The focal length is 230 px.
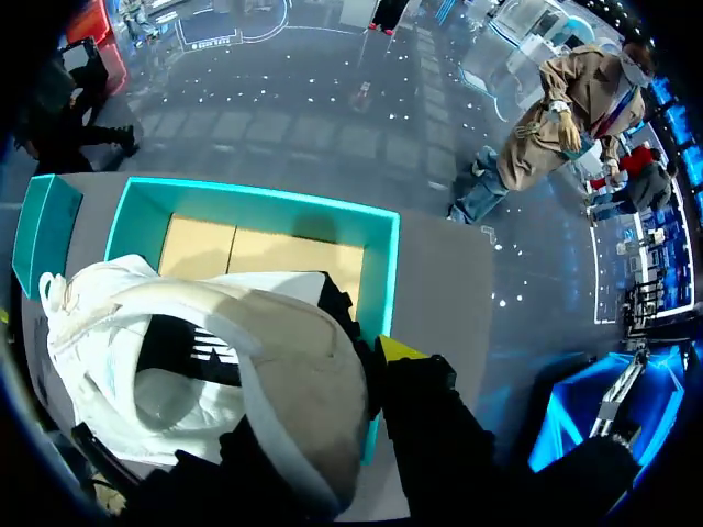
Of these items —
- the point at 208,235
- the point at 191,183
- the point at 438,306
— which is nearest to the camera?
the point at 191,183

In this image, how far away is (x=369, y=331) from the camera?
0.266 meters

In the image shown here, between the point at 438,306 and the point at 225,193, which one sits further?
the point at 438,306

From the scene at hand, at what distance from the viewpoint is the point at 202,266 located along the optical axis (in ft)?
1.043

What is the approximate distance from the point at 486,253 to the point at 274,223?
41.0 cm

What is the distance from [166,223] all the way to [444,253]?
1.686ft

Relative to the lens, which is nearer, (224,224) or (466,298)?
(224,224)

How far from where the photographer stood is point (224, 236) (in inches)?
13.17

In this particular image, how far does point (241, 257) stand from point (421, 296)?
306 mm

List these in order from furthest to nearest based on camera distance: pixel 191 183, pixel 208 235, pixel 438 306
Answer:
pixel 438 306
pixel 208 235
pixel 191 183

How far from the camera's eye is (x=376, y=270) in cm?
28.5

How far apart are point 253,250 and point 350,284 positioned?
0.163m

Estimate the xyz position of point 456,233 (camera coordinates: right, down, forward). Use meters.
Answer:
(0.197, -0.039, 0.431)

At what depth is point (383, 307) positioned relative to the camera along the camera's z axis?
23.4 cm

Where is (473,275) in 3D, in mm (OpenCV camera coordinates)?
(233, 44, 420)

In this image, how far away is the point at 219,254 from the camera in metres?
0.327

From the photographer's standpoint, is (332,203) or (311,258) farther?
(311,258)

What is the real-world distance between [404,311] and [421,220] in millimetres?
170

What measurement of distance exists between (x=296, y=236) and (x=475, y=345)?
1.280 ft

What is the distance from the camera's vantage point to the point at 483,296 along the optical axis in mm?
416

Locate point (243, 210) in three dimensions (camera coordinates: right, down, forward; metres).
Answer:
(-0.146, -0.055, 0.272)

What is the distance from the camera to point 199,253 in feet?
1.051

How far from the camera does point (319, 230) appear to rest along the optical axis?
1.038 feet
